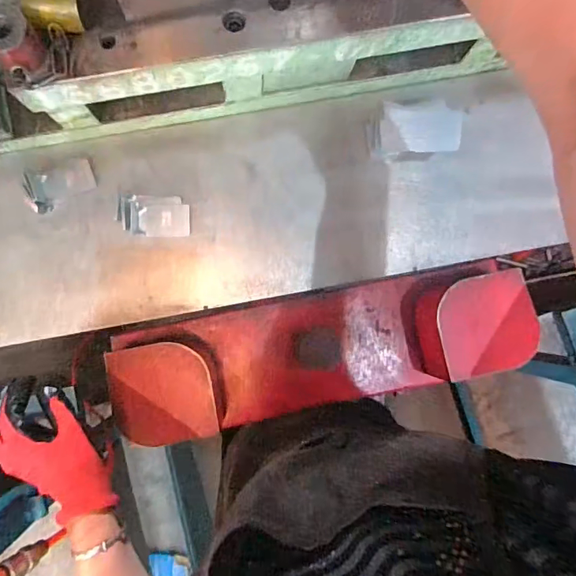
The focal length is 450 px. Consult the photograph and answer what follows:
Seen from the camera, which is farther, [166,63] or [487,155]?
[487,155]

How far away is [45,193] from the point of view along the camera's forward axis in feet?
1.658

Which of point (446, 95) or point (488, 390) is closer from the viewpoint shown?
point (446, 95)

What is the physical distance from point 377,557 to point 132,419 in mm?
362

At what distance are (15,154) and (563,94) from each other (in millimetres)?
533

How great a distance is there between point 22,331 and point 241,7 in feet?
1.359

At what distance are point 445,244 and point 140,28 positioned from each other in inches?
15.71

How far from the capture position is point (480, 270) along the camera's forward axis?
0.640 metres

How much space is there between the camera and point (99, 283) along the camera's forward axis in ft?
1.688

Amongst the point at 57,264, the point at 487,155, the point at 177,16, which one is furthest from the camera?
the point at 487,155

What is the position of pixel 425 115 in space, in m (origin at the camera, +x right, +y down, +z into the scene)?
(0.149, -0.187, 0.494)

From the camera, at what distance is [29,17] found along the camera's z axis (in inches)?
14.02

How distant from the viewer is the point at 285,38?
416 mm

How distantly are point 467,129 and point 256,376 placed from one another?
16.45 inches

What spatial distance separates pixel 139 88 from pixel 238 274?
0.221 meters

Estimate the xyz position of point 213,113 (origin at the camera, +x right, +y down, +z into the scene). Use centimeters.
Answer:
(-8.7, -20.3, 51.8)

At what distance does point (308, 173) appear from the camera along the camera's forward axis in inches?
21.25

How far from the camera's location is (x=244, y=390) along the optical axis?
627 mm

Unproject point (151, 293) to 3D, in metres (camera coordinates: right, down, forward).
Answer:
(-0.159, 0.007, 0.519)

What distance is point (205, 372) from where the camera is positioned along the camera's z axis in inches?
21.49

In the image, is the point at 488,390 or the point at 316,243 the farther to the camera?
the point at 488,390

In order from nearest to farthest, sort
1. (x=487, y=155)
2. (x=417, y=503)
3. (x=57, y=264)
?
(x=417, y=503) < (x=57, y=264) < (x=487, y=155)

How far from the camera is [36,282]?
19.95 inches
